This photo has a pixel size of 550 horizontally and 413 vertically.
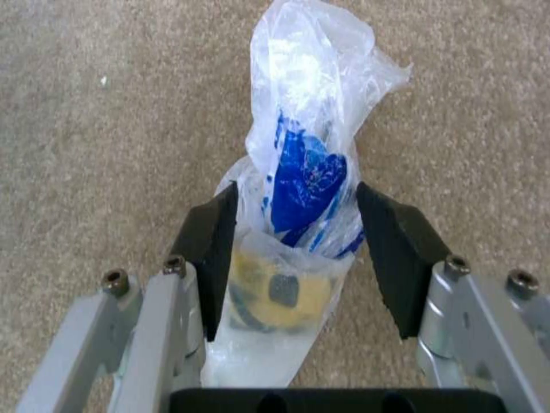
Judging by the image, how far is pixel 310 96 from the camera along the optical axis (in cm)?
13.1

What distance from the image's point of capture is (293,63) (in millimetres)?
134

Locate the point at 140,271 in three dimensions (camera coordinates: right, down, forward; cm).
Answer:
(-9.2, 3.4, 19.0)

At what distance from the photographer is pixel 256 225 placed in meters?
0.13

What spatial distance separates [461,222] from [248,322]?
14.1 cm

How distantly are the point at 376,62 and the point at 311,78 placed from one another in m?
0.05

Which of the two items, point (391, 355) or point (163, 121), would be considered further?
point (163, 121)

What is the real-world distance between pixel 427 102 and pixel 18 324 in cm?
30.5

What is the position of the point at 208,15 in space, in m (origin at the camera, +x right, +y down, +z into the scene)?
(-0.057, -0.120, 0.235)

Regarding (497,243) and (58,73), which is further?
(58,73)

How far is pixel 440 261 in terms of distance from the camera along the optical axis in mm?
83

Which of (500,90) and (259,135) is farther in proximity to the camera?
(500,90)

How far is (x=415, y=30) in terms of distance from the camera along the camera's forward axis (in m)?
0.21

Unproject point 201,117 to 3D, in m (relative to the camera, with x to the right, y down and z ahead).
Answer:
(-0.057, -0.050, 0.213)

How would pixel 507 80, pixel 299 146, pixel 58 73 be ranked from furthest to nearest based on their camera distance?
pixel 58 73 > pixel 507 80 > pixel 299 146

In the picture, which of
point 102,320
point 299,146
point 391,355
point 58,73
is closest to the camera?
point 102,320

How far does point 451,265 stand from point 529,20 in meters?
0.21

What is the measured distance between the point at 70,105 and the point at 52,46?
0.177 feet

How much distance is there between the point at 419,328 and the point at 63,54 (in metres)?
0.30

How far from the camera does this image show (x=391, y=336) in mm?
164

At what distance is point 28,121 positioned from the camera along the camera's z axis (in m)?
0.23

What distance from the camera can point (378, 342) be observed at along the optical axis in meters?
0.16

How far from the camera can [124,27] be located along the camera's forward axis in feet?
0.79
